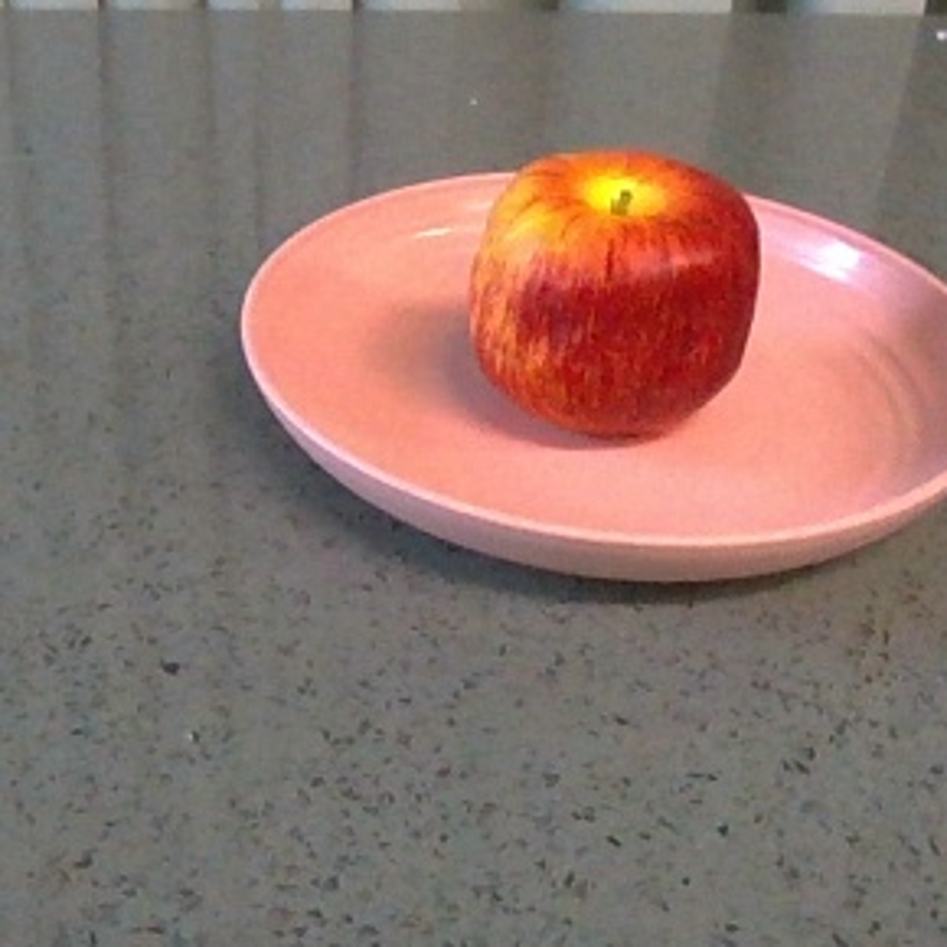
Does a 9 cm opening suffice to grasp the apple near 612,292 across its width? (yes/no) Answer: Yes
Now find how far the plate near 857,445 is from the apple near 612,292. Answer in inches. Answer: 3 in
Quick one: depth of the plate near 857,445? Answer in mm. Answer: 329 mm
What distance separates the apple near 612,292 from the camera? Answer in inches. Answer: 12 in
